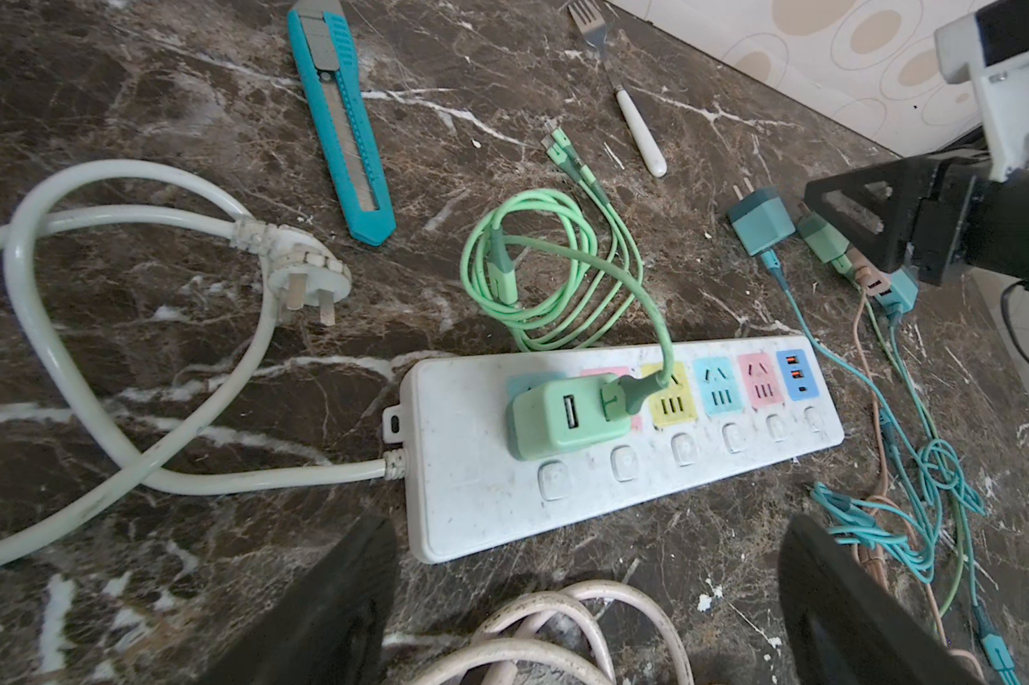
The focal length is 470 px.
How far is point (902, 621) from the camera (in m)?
0.066
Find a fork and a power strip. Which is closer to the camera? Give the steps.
Fork: pixel (585, 10), depth: about 42.7 cm
Power strip: pixel (743, 411), depth: about 30.1 cm
Depths: 30.1 < 42.7
Closer: power strip
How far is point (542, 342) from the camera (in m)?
0.279
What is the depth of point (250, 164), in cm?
23.8
